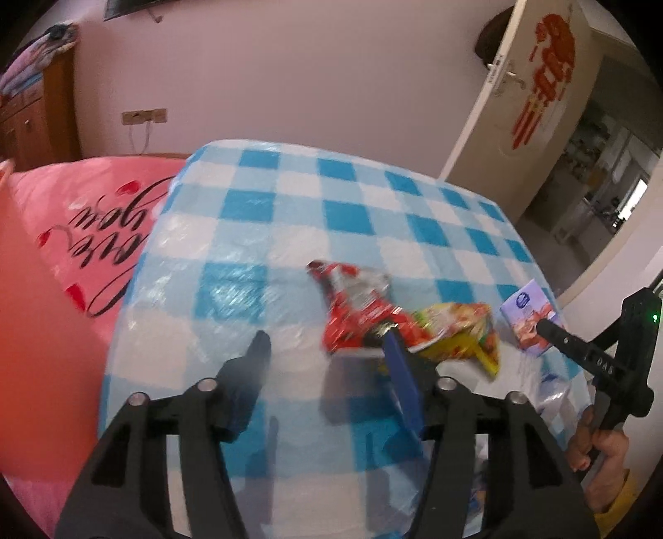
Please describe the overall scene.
The photo shows an indoor room with a covered table in the foreground holding several colourful packages, and black gripper jaws reaching over it. At the right, a hand holds another black gripper device near a small package. A bed with pink bedding, a wooden cabinet and an open door leading to another room are visible behind the table.
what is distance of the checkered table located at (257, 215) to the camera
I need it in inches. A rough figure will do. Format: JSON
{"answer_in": 10}
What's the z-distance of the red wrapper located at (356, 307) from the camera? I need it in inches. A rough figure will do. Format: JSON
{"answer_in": 6}
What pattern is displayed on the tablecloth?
A blue and white checkered pattern
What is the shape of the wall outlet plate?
The wall outlet plate is rectangular.
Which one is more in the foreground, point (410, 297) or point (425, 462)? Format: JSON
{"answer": "point (425, 462)"}
